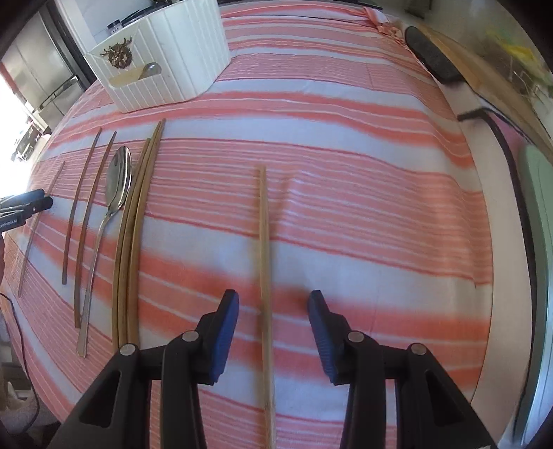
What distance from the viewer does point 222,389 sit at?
0.102 m

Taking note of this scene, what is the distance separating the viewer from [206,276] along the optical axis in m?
0.132

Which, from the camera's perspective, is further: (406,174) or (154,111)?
(154,111)

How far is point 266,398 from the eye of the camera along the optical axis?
0.098m

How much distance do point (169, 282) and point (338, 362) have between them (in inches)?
4.62

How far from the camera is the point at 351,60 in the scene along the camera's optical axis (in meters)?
0.223

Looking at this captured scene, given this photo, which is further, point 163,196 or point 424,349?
point 163,196

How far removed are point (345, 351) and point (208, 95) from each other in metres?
0.264

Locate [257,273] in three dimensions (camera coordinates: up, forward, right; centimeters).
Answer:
(-3.0, 13.0, -1.1)

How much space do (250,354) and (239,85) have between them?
26.0 cm

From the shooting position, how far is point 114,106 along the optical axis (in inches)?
9.71

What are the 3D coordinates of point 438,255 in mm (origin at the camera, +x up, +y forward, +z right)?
(-20, 120, 114)

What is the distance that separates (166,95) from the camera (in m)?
0.202

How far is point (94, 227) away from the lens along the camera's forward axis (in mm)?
155

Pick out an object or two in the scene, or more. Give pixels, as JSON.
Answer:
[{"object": "black cable", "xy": [508, 163]}, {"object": "wooden board", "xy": [487, 75]}]

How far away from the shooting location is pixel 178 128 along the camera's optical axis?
0.191 meters

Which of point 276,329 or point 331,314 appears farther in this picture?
point 276,329

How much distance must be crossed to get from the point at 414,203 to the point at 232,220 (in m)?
0.133
